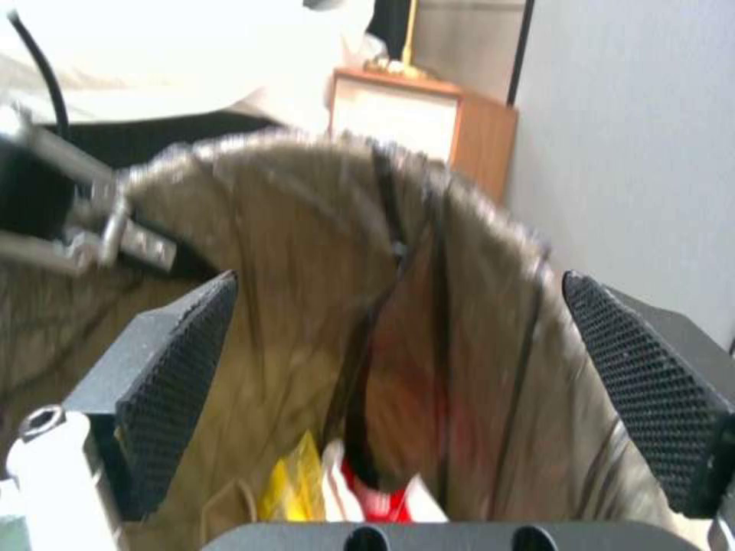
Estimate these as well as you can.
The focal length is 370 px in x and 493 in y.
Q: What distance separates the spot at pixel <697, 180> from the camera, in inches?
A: It's roughly 30in from the lens.
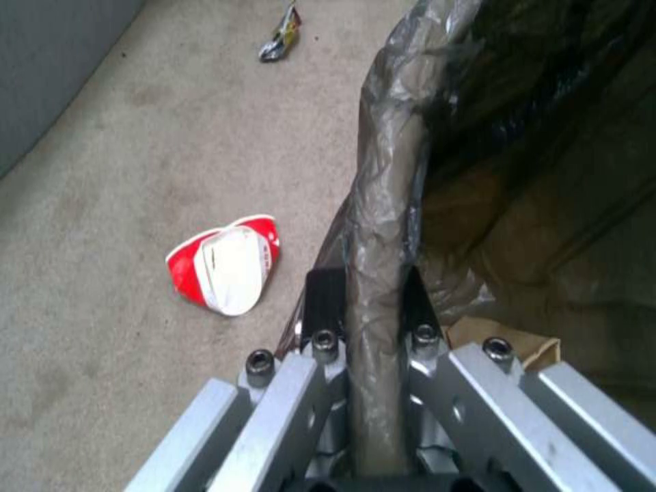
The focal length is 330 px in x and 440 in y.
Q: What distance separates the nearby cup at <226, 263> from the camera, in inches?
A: It's roughly 18in from the lens.
